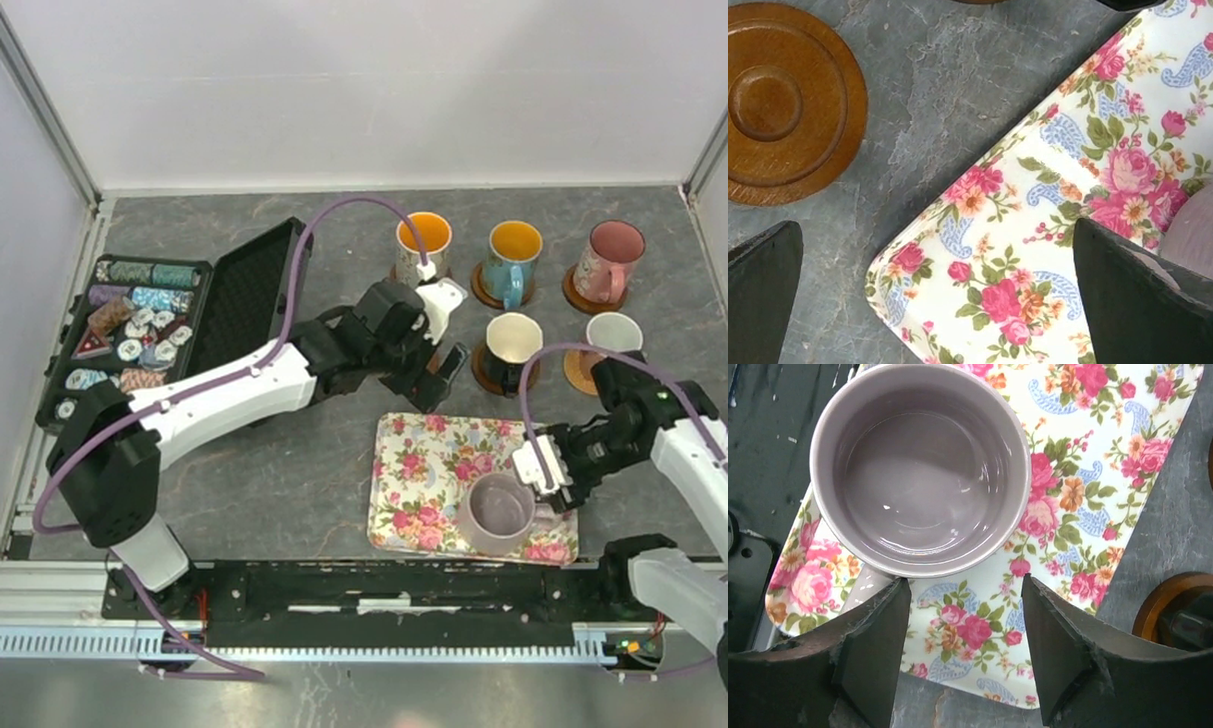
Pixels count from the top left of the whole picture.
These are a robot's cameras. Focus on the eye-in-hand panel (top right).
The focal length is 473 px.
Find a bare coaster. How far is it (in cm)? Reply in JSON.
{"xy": [764, 104], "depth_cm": 25.8}
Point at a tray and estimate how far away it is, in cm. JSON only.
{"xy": [1127, 159], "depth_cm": 27.9}
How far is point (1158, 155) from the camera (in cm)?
28.0
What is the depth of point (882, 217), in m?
0.27
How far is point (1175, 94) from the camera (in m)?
0.28
